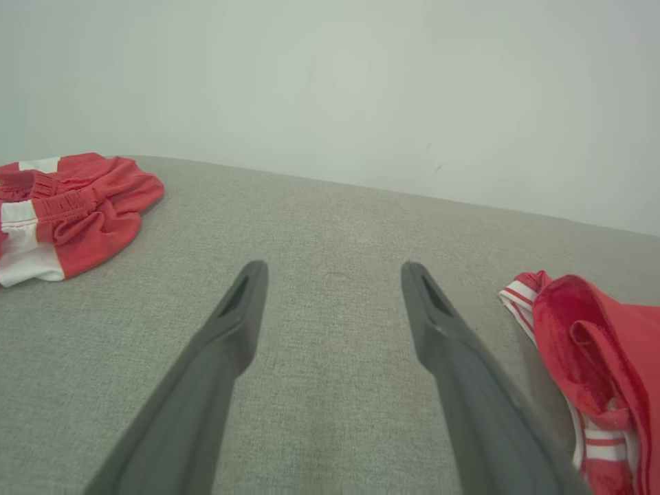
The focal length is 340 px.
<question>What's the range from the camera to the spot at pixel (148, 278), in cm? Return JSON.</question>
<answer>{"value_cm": 24.5}</answer>
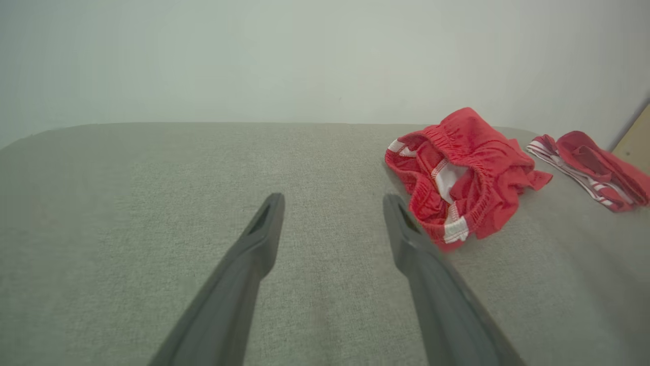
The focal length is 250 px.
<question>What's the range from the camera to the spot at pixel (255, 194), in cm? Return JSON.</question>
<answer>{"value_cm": 25.1}</answer>
